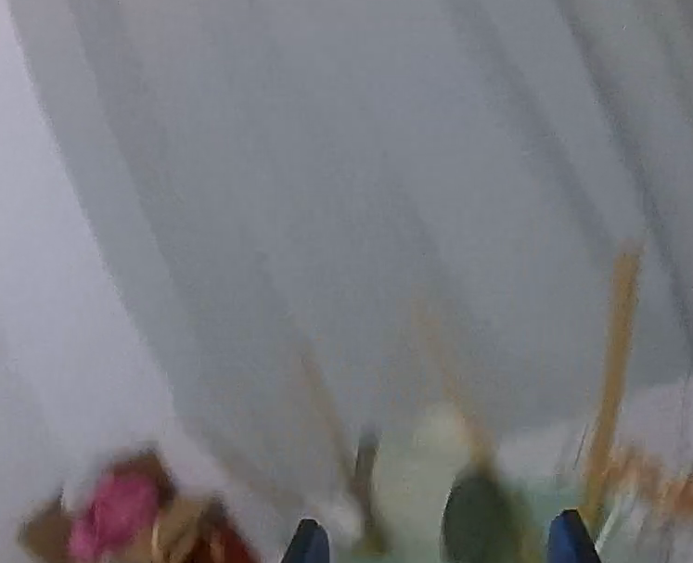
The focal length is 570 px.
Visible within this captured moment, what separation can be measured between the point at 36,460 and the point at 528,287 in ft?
4.40

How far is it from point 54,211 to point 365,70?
76.6cm

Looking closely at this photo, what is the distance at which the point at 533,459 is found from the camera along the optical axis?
483 mm

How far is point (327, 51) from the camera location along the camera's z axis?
3.250ft

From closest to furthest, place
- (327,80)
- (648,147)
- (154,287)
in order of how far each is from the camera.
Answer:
(648,147)
(327,80)
(154,287)

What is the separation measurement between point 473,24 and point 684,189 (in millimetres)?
438

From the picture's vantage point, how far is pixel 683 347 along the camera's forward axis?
83.9cm

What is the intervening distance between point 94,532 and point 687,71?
1.55m

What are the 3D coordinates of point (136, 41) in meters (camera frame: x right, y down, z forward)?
(-0.488, -0.561, 1.168)

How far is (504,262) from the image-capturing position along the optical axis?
925 millimetres

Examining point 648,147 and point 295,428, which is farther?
point 295,428

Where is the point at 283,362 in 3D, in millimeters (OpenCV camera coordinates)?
(-129, 160, 1146)

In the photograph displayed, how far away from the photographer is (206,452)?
3.950ft

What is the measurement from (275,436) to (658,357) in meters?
0.79

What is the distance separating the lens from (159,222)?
48.86 inches

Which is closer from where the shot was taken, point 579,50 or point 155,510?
point 579,50

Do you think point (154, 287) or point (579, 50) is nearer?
point (579, 50)

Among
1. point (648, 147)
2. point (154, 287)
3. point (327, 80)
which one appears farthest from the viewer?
point (154, 287)

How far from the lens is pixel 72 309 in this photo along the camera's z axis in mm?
1262

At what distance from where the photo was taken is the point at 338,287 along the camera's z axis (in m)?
1.06

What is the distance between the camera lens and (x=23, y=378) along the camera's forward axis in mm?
1425

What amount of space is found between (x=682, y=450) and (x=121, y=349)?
1.15 metres

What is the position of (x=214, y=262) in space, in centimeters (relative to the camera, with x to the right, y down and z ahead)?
(-27.8, -4.5, 119.0)
